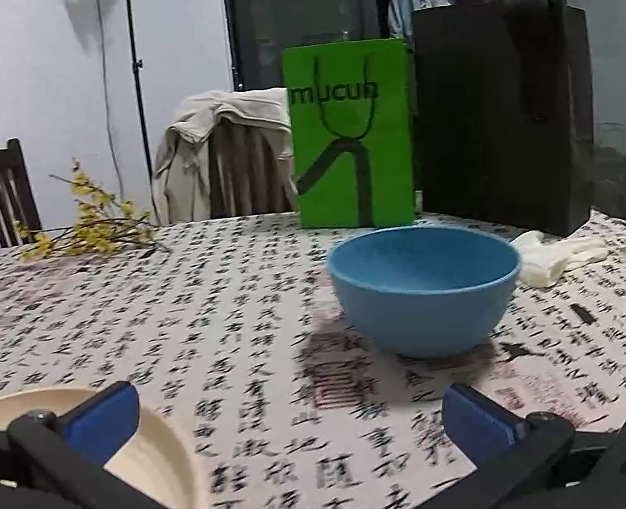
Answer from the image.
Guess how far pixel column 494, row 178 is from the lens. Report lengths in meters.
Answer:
0.653 meters.
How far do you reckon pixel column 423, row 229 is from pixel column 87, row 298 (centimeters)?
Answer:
40.6 centimeters.
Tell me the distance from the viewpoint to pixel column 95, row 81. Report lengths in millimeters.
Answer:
1893 millimeters.
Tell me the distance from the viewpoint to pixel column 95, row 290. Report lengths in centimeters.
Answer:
55.6 centimeters.
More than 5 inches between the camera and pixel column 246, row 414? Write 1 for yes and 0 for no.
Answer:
1
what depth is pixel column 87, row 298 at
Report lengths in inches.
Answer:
21.0 inches.
